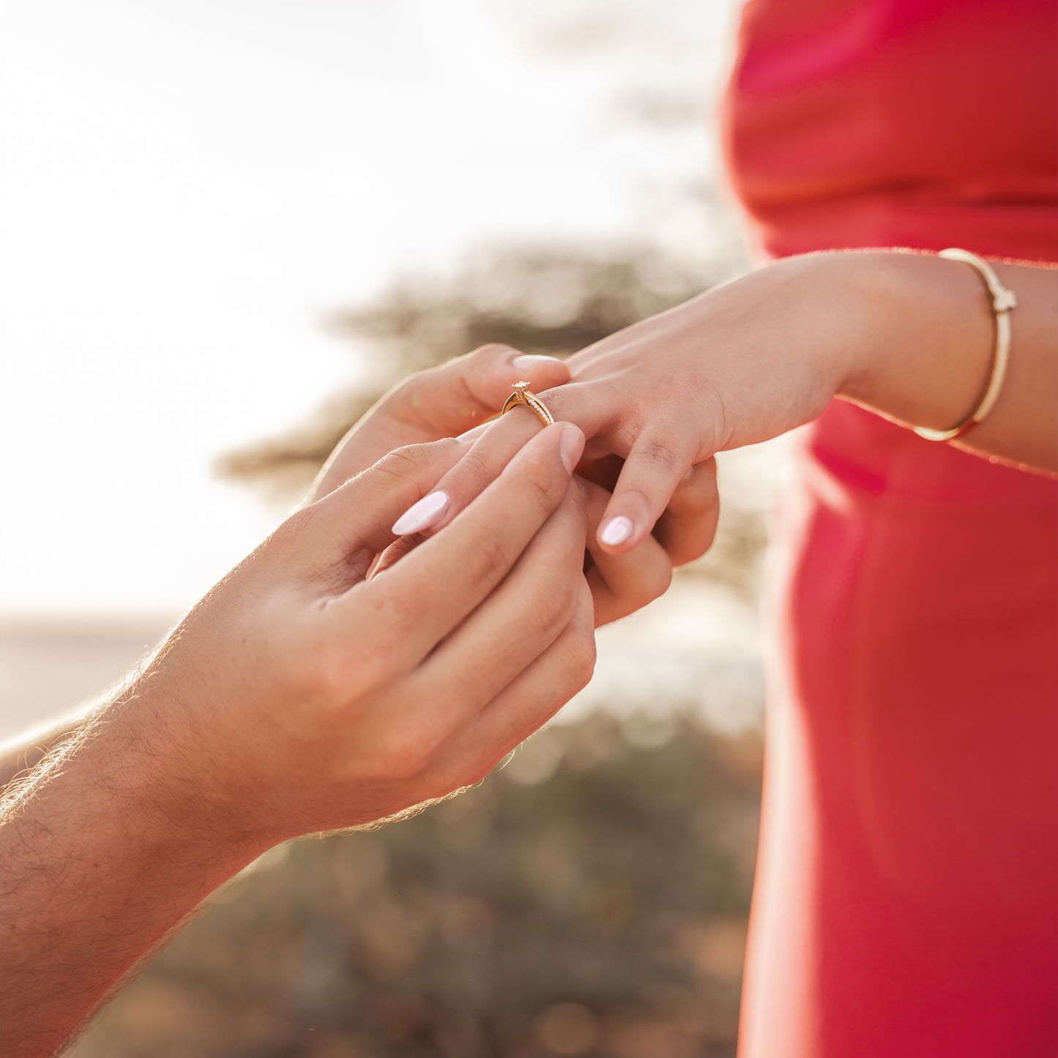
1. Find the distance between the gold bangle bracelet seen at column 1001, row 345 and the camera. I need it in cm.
45 centimeters
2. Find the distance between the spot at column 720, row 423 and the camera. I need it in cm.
44 centimeters
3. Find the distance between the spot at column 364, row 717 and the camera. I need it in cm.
38 centimeters
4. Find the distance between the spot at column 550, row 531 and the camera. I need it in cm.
41 centimeters
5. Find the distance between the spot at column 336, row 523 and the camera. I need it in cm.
41 centimeters
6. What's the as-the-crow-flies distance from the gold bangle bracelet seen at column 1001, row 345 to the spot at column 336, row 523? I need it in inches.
9 inches
